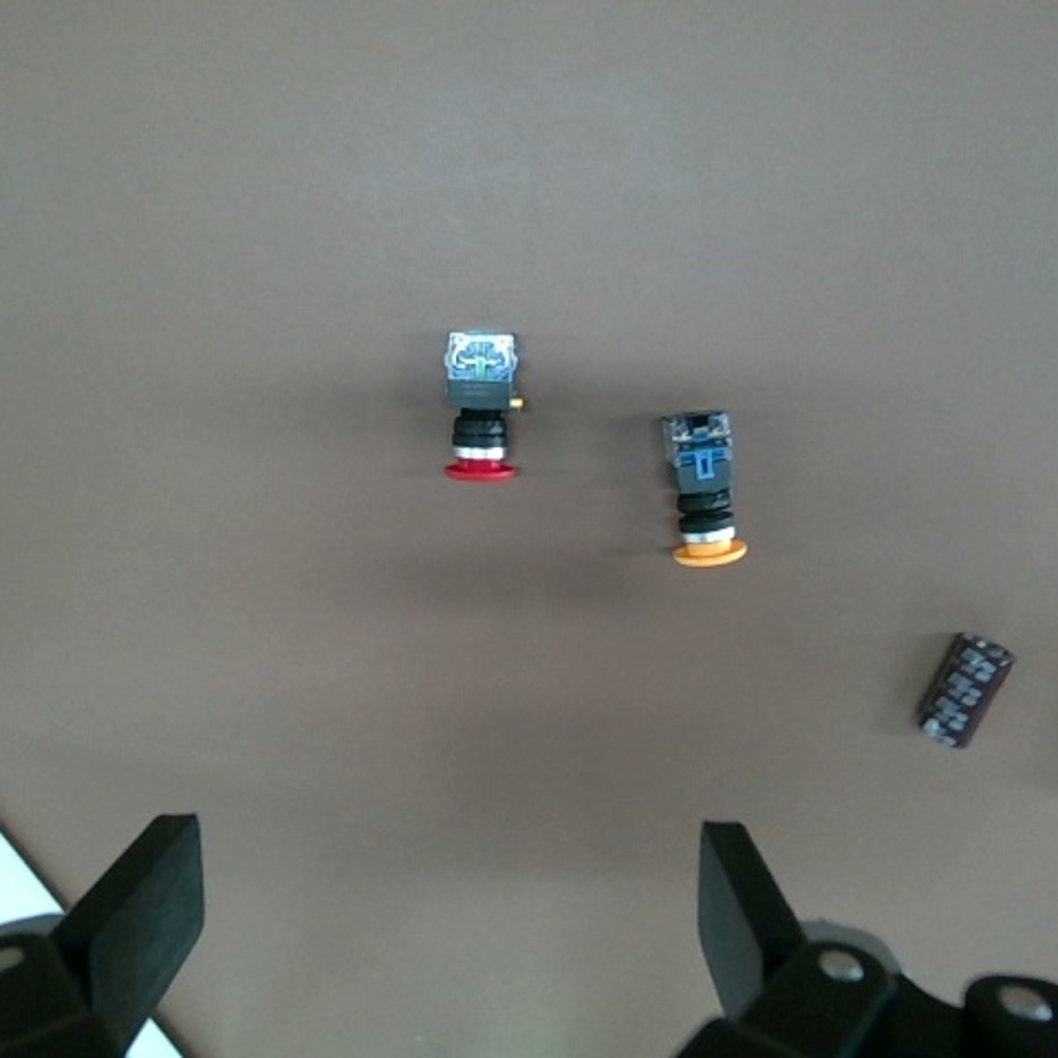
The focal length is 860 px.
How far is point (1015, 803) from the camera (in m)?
0.532
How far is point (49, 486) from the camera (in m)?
0.487
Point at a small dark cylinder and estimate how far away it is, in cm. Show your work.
Position in the image: (964, 691)
Endpoints: (934, 739), (990, 639)
Apparent size = √((990 - 934)² + (739 - 639)²) = 115 px
Physical size ≈ 6.6 cm
Distance = focal length · physical size / apparent size = 860 · 6.6 / 115 = 49.4 cm
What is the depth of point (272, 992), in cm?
59.0
